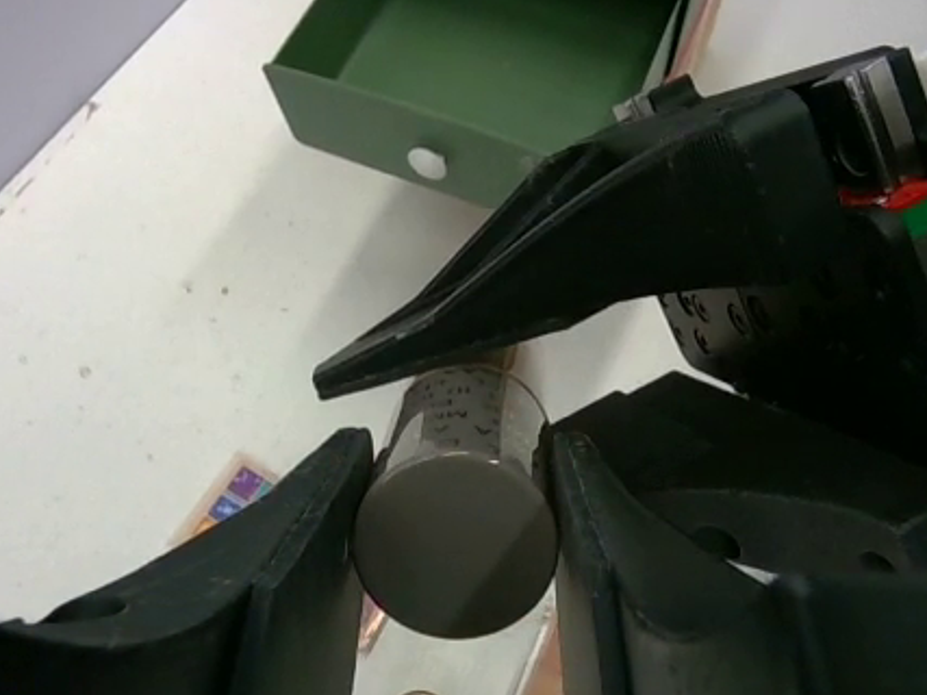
Query: What gripper opening do I need for the brown bottle? (Unit: millimeters)
Result: 27mm
Query: Which is farther from the spot the photo was taken from, the brown bottle or the open green drawer?
Result: the open green drawer
